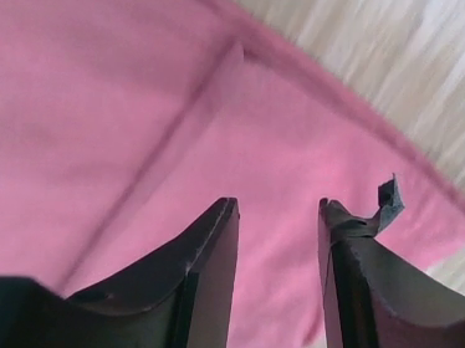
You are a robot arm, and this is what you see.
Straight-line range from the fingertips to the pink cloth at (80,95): 4.5 inches.
